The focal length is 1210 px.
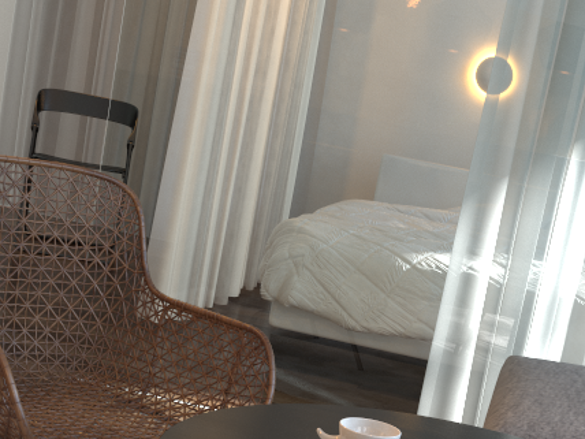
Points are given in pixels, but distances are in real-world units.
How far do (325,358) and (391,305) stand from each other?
0.26 metres

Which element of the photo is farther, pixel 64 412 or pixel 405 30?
pixel 405 30

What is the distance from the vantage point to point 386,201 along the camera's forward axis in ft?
11.6

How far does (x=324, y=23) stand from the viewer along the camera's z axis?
11.6 ft

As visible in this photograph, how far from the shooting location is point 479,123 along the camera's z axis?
3.47 meters

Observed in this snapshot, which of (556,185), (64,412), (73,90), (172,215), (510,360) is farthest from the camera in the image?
(73,90)

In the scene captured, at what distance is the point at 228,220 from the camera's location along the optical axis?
365 cm

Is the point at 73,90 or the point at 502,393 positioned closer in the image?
the point at 502,393

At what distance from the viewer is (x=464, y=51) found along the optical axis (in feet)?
11.4

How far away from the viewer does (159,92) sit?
12.0ft

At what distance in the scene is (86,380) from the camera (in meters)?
3.00

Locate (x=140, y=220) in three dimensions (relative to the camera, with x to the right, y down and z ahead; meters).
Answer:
(-0.37, 0.01, 3.06)

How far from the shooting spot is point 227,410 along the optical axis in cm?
195

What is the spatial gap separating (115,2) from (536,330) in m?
4.01

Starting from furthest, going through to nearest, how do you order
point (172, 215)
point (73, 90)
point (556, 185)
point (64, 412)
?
point (73, 90), point (172, 215), point (556, 185), point (64, 412)

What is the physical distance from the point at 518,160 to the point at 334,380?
852 mm

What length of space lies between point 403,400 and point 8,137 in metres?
4.05

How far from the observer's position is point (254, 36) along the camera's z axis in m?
3.60

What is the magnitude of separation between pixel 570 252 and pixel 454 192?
38 centimetres

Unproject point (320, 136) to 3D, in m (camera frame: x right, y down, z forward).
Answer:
(0.08, -0.24, 3.57)

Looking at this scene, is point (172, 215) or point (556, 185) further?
point (172, 215)

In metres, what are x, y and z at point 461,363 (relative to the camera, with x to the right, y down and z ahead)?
(0.50, 0.42, 3.52)

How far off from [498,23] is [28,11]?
13.4 feet
